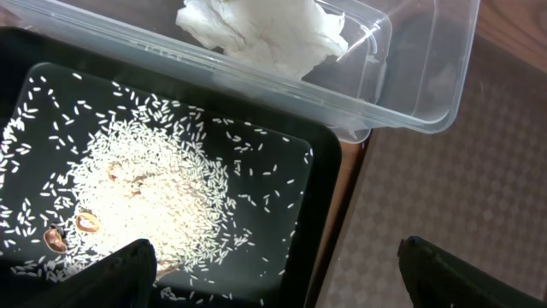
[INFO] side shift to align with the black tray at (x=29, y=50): Left 18.3 centimetres.
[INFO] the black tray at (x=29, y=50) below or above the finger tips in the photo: Above.
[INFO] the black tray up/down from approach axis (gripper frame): Up 5.2 centimetres.
